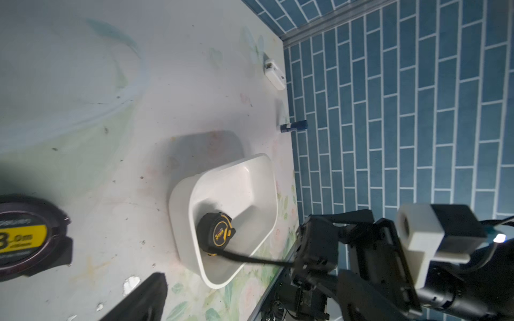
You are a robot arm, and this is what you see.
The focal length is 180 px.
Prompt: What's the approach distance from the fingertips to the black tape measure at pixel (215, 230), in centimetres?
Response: 15.7 cm

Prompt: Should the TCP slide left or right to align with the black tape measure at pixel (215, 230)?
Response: Left

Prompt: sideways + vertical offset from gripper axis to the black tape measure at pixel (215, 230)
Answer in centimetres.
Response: 5.8 cm to the left and 12.2 cm down

